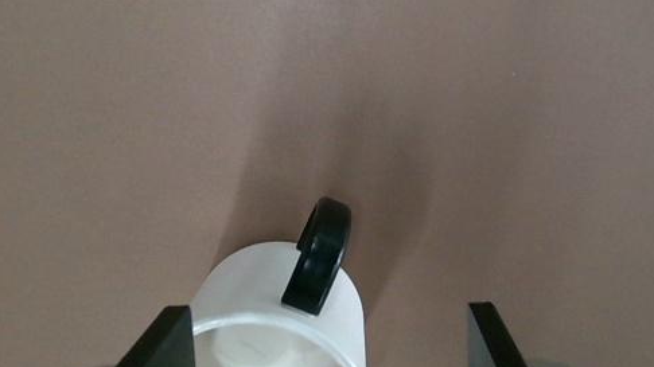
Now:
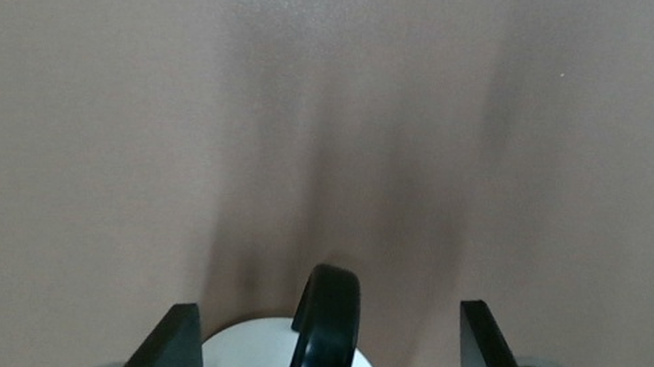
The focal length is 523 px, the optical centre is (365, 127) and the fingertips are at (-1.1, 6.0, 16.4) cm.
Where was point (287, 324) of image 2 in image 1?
[292, 245]
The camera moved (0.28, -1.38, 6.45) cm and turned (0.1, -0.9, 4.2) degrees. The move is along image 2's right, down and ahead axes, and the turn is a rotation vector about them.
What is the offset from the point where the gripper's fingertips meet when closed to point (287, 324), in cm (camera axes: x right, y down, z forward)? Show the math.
In image 1: (292, 245)
Lens distortion: small
Corrected for the turn = (292, 245) rotated by (-0.1, 0.9, -4.2) degrees = (309, 250)
Disparity in y = 250 − 324 = -74 px
Pixels from centre = 250 − 127 = 123 px
Depth = (focal length × move down − pixels from centre × move ahead) ÷ disparity = (523 × (-1.38) − 123 × 6.45) ÷ (-74) = (-721.74 − 793.35) ÷ (-74) = -1515.09 ÷ (-74) = 20.5 cm
Right of the camera = (x − centre x) × depth ÷ focal length = (287 − 365) × 20.5 ÷ 523 = -3.1 cm
Down from the camera = (y − centre y) × depth ÷ focal length = (324 − 127) × 20.5 ÷ 523 = 7.7 cm
From the fingertips = (right, down, depth) − fingertips = (-3.1, 7.7, 20.5) − (-1.1, 6.0, 16.4) = (-2.0, 1.7, 4.1) cm
If I closed now, would that point be between the fingertips? no
